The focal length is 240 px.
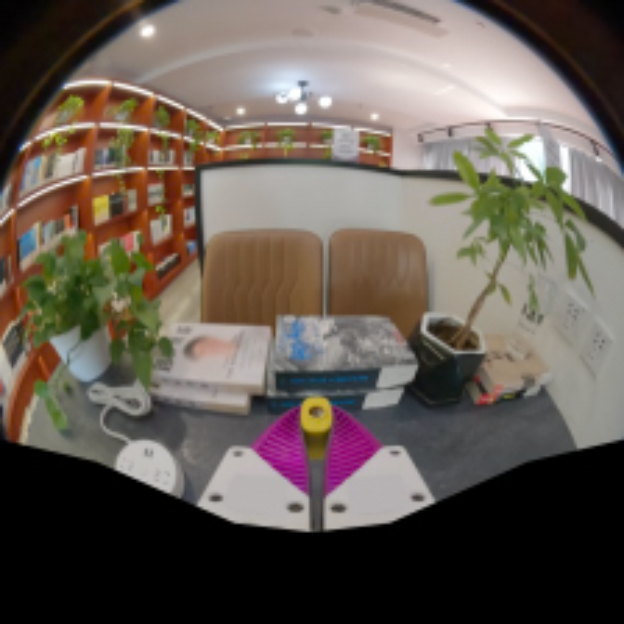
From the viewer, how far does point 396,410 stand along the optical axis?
0.349 meters

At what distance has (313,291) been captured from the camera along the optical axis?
806 millimetres

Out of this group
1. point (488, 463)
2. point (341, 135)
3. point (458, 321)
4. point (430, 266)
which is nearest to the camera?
point (488, 463)

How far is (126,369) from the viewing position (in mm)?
374

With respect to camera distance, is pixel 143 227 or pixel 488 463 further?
pixel 143 227

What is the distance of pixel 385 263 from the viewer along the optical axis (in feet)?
2.988

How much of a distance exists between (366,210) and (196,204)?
3.151 ft

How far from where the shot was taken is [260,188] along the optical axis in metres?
1.169

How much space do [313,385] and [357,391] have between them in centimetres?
6.7

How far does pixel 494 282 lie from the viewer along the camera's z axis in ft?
0.998

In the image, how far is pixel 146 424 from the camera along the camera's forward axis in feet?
0.924

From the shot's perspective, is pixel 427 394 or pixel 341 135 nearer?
pixel 427 394

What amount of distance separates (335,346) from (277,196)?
1101 mm

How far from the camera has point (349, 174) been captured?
115.8cm

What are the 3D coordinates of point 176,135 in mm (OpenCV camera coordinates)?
(-1617, -2098, 1944)

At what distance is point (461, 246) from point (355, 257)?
420 millimetres

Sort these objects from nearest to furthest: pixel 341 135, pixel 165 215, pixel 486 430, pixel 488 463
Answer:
pixel 488 463
pixel 486 430
pixel 341 135
pixel 165 215

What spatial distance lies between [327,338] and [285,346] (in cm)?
6.6

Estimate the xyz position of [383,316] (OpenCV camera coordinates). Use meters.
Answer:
(0.284, 0.020, 0.956)

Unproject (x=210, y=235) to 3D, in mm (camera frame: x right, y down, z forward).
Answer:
(-584, -434, 1262)

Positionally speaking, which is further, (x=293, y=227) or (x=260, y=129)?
(x=260, y=129)

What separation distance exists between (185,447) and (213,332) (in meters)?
0.216

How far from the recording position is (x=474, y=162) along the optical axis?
2191 mm
